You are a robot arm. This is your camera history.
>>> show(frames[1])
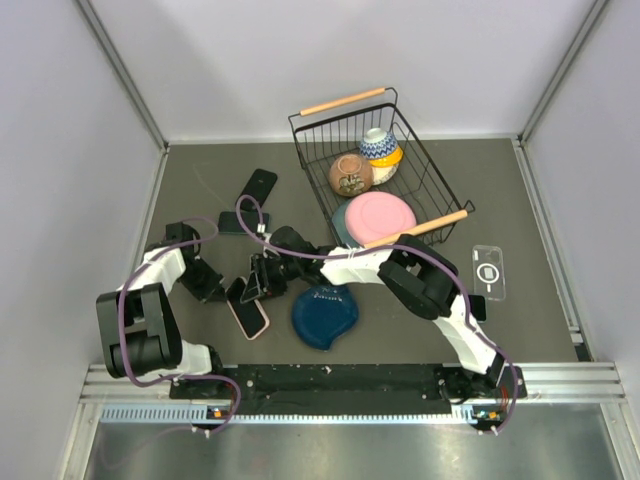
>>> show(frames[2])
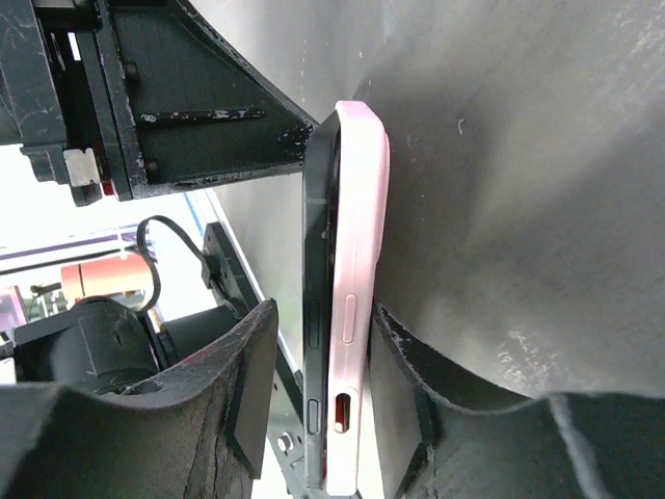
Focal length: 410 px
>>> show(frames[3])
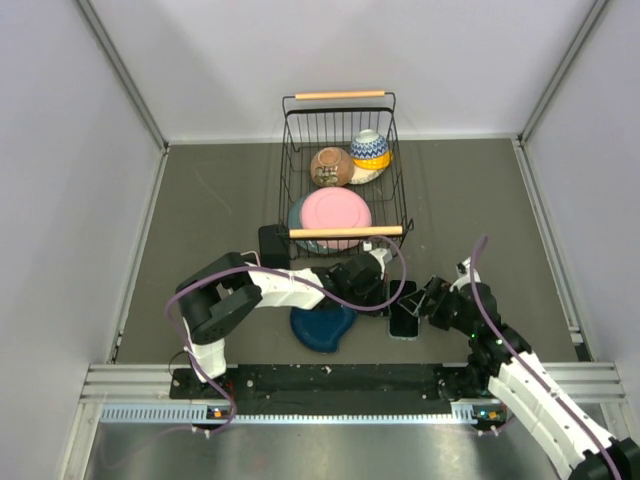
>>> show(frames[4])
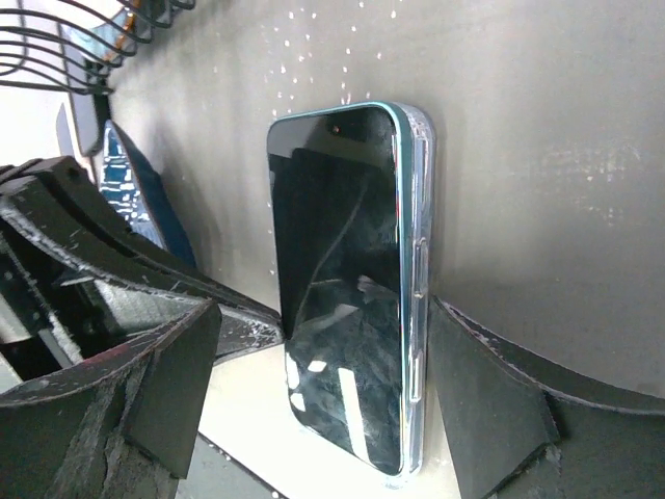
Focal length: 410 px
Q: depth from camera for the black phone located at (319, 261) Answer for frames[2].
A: Around 11.8 centimetres.
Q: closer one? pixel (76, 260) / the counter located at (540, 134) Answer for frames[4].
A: The counter located at (540, 134).
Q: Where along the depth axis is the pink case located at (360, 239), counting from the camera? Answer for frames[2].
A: Around 11.3 centimetres.
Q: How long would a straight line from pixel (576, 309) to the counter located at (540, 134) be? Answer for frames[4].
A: Around 5.2 centimetres.
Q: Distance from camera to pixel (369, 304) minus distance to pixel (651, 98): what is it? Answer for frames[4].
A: Around 4.9 centimetres.
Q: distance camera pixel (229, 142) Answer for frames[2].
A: Around 14.7 centimetres.
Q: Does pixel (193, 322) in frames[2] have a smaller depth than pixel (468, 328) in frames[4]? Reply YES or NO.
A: NO.
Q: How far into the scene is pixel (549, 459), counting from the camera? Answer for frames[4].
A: Around 6.6 centimetres.
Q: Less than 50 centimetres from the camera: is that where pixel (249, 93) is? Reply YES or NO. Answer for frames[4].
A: YES.
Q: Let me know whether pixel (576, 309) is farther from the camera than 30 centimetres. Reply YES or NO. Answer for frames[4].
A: NO.
